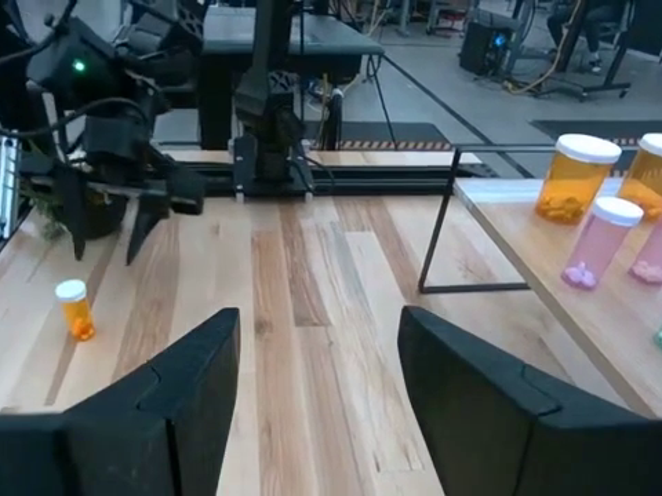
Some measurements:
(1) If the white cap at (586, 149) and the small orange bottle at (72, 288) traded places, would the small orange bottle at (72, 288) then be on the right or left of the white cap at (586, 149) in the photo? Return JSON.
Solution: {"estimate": "right"}
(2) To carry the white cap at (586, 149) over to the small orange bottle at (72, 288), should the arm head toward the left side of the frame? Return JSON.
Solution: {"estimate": "yes"}
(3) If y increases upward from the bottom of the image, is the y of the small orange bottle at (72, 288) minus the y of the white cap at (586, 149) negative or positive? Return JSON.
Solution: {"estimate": "negative"}
